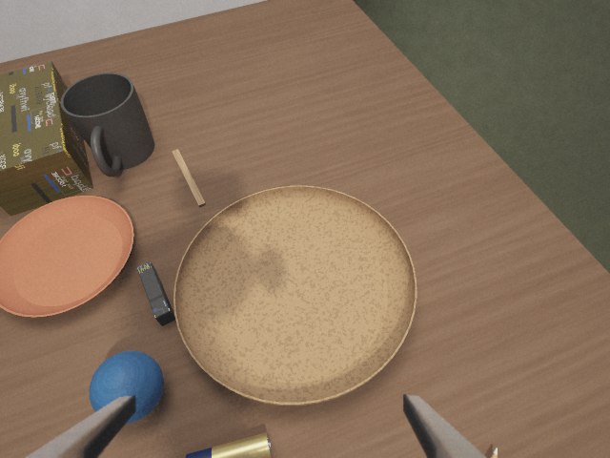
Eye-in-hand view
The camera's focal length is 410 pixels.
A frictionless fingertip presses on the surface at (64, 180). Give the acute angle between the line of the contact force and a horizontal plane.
0°
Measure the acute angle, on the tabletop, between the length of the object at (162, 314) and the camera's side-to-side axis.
60°
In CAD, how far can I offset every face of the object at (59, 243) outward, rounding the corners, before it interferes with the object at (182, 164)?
7.5 centimeters
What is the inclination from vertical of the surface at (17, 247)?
53°
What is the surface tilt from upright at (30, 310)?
47°
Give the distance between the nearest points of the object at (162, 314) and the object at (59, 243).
1.4 centimeters
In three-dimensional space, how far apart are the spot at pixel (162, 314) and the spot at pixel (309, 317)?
13.8 centimeters
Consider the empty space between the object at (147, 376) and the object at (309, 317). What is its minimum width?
2.6 centimeters
